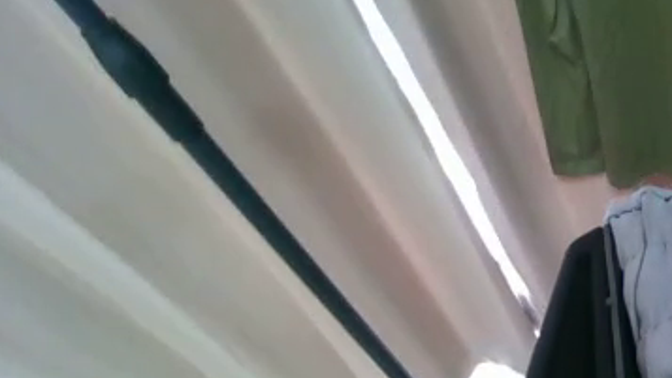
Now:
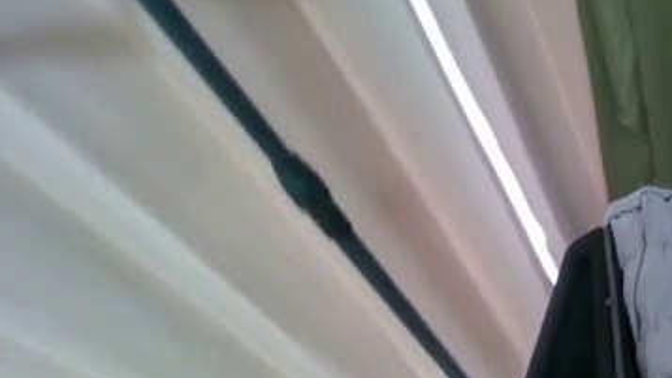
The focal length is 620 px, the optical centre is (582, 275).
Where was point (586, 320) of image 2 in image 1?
on the gripper
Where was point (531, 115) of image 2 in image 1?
[450, 38]
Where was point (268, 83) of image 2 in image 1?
out of view
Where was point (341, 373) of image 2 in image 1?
[251, 353]
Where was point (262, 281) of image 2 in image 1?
[143, 235]
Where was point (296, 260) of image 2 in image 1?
[187, 214]
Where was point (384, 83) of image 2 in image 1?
out of view
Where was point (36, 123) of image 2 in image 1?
out of view
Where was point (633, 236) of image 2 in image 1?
on the gripper
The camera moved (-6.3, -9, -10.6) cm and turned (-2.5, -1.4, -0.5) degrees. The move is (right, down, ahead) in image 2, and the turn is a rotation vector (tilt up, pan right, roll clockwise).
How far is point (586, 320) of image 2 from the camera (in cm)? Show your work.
Same point in image 1: it moves with the camera, so can't triangulate
Depth ≈ 8.9 cm
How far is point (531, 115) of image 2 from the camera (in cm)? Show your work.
Same point in image 1: (450, 38)
Lens distortion: small
With the camera's turn undone = (450, 38) rotated by (2.5, 1.4, 0.5) degrees = (466, 7)
Disparity in y = 7 - 115 = -108 px
Pixels from centre = 7 - 275 = -268 px
Depth = (focal length × move down - pixels from centre × move ahead) / disparity = (620 × (-9) - (-268) × (-10.6)) / (-108) = (-5580 - 2840.8) / (-108) = -8420.8 / (-108) = 78.0 cm
